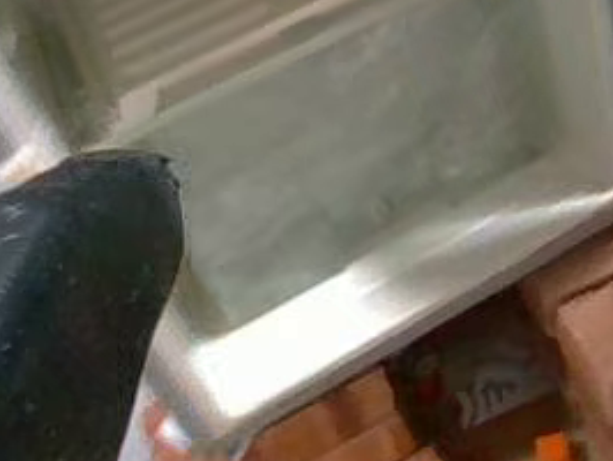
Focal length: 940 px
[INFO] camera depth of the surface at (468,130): 33 in
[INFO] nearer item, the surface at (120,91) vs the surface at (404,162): The surface at (120,91)
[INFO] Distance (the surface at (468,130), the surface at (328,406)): 11 in
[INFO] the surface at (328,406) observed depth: 33 in
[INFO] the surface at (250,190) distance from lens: 31 in
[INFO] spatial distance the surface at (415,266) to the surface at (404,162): 4 in
